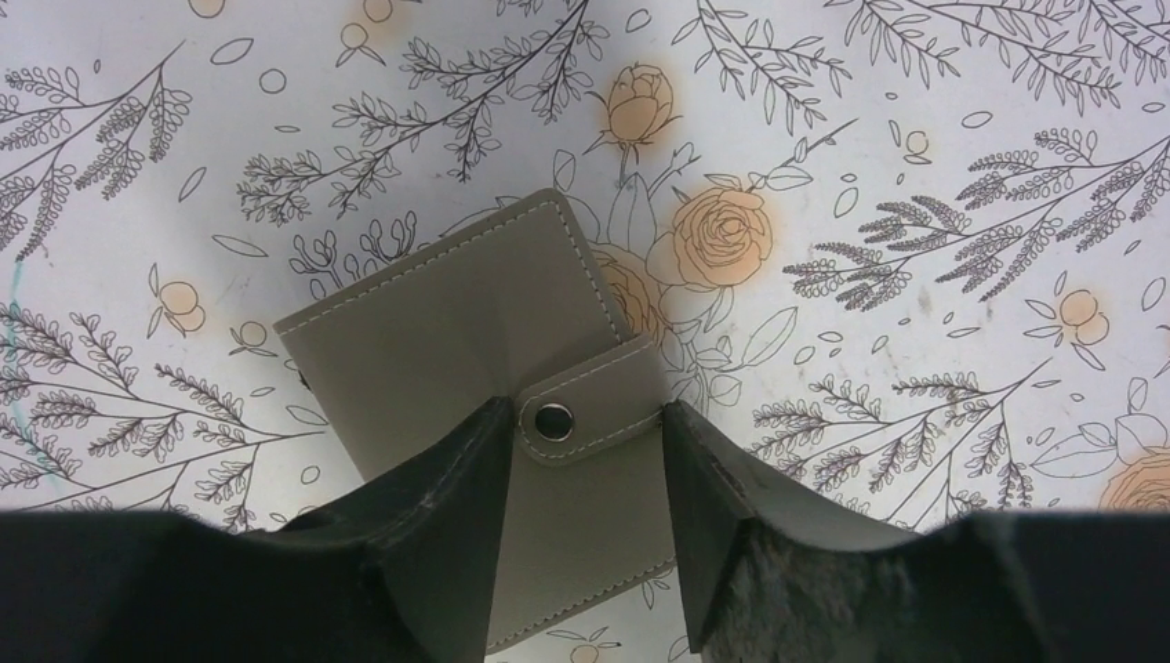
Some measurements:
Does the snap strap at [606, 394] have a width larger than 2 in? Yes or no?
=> no
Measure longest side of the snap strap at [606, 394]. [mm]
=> 39 mm
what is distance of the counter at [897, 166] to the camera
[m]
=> 0.156 m
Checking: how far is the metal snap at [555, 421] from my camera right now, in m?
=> 0.147 m
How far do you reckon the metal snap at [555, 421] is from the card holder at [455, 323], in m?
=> 0.034 m
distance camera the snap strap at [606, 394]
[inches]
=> 5.8 in
